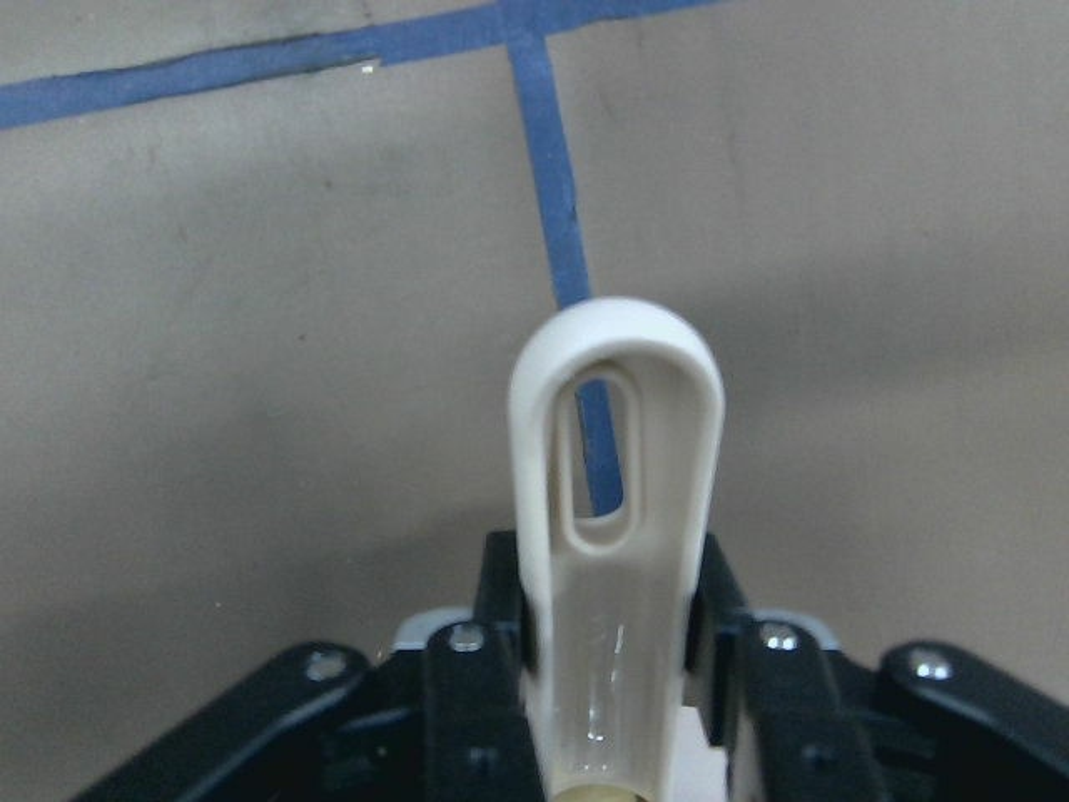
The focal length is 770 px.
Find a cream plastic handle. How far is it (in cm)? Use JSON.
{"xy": [607, 580], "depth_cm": 15.3}
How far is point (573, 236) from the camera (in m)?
0.210
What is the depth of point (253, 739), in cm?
8.8
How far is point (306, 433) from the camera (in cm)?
21.4
